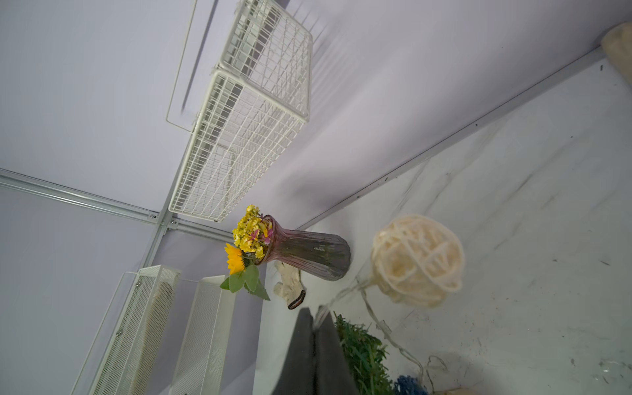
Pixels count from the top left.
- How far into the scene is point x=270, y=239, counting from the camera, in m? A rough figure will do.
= 0.43
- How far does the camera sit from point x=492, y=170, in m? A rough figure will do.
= 0.35
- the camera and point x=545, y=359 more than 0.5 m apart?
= no
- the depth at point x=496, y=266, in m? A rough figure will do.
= 0.31
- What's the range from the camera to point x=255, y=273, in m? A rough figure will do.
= 0.44
